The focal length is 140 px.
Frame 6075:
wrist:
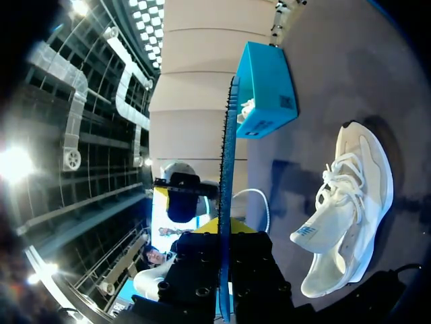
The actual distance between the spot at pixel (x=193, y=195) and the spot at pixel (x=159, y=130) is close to 177.6 cm.
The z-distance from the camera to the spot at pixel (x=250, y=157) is 88.3 cm.
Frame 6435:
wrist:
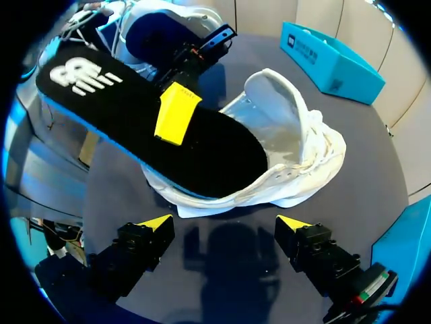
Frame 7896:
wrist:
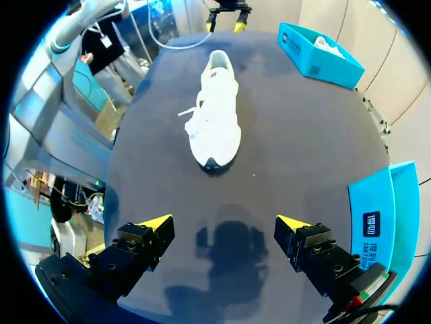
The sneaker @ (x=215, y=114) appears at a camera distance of 24.7 cm.
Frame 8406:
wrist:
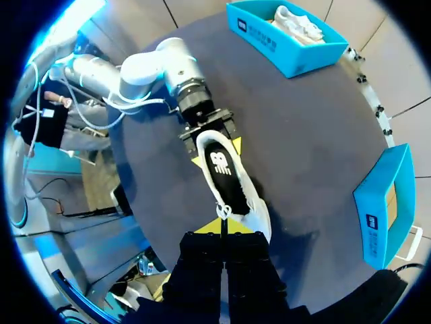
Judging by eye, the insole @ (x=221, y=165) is 31.2 cm from the camera.
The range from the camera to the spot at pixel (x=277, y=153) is 34.1 cm.
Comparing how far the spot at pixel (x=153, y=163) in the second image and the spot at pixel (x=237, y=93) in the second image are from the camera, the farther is the spot at pixel (x=237, y=93) in the second image.
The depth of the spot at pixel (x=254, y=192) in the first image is 78.9 cm.
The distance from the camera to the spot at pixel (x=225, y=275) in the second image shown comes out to 15.8 cm.
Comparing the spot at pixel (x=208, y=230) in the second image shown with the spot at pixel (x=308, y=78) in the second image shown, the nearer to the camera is the spot at pixel (x=208, y=230) in the second image shown.
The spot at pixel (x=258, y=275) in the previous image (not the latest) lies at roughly 21.4 cm from the camera.
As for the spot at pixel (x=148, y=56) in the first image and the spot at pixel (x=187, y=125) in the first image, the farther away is the spot at pixel (x=148, y=56) in the first image.
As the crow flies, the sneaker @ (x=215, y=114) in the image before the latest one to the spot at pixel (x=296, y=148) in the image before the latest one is 19.6 cm.
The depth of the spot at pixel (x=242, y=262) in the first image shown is 6.5 cm.
